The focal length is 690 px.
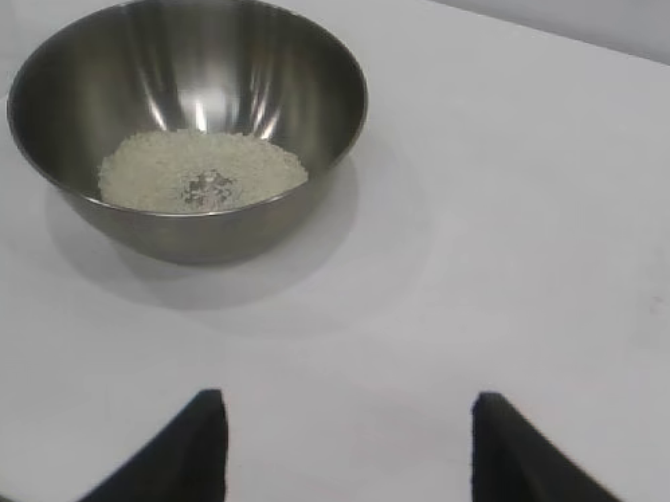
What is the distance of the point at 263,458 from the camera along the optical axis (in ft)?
1.173

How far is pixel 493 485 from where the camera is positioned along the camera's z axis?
10.5 cm

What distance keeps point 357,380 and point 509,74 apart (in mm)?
340

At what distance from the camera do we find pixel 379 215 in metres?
0.478

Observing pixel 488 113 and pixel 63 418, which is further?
pixel 488 113

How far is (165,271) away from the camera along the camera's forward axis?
0.435 m

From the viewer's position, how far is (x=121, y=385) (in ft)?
1.251

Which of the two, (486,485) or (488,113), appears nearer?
(486,485)

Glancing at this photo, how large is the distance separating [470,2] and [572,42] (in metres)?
0.123

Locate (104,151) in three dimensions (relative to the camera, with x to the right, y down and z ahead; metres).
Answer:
(-0.158, -0.069, 0.480)

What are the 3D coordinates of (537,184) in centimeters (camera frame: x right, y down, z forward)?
(15.0, -4.9, 50.9)

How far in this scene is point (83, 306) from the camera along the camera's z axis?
41.5 cm

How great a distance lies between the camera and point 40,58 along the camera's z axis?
436 millimetres

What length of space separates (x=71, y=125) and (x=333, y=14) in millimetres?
290

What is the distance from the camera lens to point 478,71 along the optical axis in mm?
601

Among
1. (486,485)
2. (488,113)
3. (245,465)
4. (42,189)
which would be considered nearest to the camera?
(486,485)

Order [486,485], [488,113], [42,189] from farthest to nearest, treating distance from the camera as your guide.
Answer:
[488,113] → [42,189] → [486,485]

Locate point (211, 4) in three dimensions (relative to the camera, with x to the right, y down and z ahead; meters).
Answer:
(-0.088, -0.175, 0.497)

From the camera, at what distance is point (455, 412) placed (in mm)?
380

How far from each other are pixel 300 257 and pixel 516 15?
40.1 cm

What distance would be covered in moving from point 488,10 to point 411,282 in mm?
391

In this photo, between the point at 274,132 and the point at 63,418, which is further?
the point at 274,132

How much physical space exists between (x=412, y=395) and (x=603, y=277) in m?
0.163
